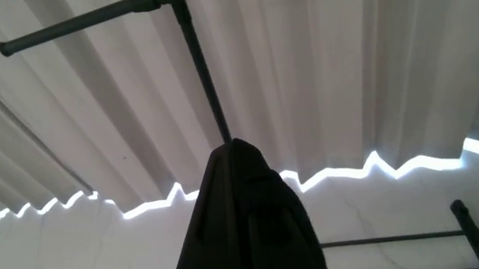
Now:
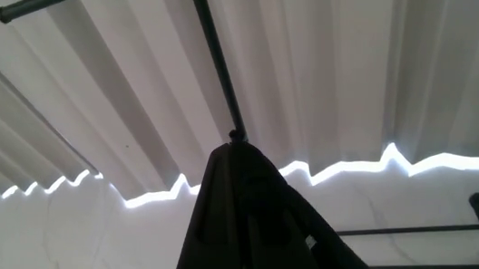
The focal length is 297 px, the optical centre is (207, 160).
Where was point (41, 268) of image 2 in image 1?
out of view
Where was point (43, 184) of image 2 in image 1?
[35, 205]
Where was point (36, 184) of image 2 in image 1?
[29, 205]
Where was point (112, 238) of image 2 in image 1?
[107, 258]
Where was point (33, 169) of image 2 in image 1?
[26, 190]
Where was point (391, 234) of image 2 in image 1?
[379, 242]
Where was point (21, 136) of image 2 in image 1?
[13, 158]
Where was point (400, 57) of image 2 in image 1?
[377, 74]
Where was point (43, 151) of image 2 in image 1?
[35, 173]
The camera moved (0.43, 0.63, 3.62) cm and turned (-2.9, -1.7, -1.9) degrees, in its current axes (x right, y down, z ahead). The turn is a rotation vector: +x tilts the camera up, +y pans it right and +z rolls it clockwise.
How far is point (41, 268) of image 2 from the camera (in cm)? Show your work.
Match in image 1: out of view, so can't triangulate
Depth ≈ 153.4 cm
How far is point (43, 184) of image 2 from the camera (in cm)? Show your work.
Match in image 1: (35, 205)
Lens distortion: small
Without the rotation = (35, 205) rotated by (2.9, 1.7, 1.9) degrees = (46, 184)
Disparity in x = 46 − 43 = 3 px, too small to triangulate
Depth ≈ 185.4 cm
